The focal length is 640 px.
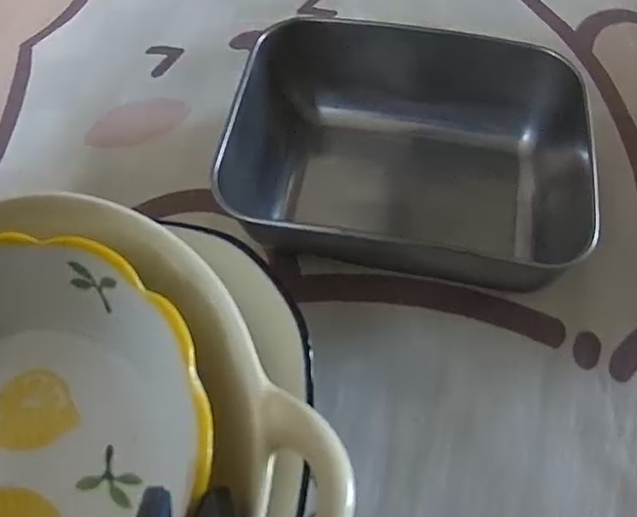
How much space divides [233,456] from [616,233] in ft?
0.63

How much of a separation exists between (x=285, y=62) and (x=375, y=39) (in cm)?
4.0

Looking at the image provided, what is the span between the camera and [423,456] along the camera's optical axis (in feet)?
0.71

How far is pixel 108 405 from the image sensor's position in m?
0.17

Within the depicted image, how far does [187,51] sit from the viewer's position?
322mm

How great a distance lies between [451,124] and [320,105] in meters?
0.06

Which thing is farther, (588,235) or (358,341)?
(358,341)

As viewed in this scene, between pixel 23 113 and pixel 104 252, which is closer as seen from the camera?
pixel 104 252

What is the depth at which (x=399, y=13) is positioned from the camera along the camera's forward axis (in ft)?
1.06

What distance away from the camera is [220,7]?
33.9 cm

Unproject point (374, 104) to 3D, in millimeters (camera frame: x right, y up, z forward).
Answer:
(27, 70, 283)

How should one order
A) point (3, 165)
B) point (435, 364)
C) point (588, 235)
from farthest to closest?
point (3, 165), point (435, 364), point (588, 235)

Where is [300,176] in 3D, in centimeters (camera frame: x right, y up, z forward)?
(-0.7, 3.6, 27.5)

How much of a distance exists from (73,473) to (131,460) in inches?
0.80

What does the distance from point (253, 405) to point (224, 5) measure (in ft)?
0.84

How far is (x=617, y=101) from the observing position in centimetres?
28.9

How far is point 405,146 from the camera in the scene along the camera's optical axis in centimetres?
28.0

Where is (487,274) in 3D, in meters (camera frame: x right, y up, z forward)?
(0.060, -0.004, 0.218)

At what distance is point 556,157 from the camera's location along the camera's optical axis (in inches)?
9.93

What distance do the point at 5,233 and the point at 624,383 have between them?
227 mm

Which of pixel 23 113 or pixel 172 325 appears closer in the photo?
pixel 172 325

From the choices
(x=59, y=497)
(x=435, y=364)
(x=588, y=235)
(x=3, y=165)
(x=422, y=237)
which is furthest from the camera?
(x=3, y=165)

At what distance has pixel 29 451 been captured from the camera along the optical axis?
17.3 centimetres
